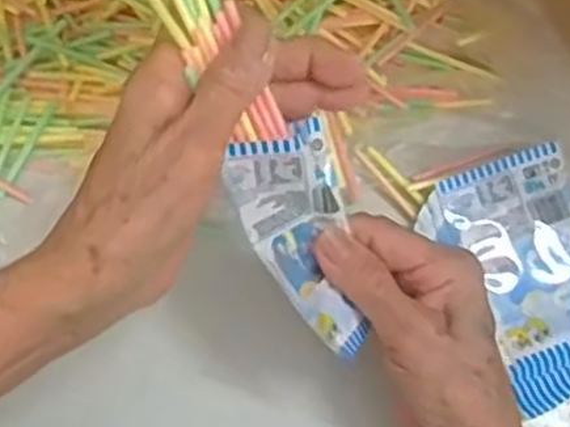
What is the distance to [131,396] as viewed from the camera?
0.438 meters

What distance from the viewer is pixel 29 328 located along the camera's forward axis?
0.320 m

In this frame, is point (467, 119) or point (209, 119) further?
point (467, 119)

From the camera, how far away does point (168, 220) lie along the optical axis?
1.007 feet

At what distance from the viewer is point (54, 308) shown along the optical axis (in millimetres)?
315

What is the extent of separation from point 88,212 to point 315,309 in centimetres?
10.4

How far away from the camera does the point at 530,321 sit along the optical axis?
0.436 m

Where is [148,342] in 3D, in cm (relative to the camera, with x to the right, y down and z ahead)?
(-7.0, 6.6, 44.3)

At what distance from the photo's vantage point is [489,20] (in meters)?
0.465

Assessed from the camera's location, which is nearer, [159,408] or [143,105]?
[143,105]

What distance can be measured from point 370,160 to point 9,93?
0.201 metres

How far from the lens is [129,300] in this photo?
330 millimetres

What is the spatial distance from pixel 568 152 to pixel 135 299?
0.796 ft

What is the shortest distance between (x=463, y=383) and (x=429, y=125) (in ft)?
0.534

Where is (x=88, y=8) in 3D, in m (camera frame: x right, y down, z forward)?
(-0.111, -0.116, 0.482)

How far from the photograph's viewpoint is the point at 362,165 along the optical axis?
464 mm

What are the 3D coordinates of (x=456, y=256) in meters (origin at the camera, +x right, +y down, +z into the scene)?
(0.074, 0.018, 0.368)

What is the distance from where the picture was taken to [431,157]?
467 mm

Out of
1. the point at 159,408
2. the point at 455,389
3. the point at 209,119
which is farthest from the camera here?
the point at 159,408

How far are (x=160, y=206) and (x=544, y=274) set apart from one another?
0.747ft

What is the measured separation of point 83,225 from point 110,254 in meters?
0.014

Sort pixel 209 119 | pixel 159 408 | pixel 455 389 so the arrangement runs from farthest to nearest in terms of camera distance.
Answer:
pixel 159 408, pixel 455 389, pixel 209 119

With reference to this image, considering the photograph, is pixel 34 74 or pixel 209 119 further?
pixel 34 74
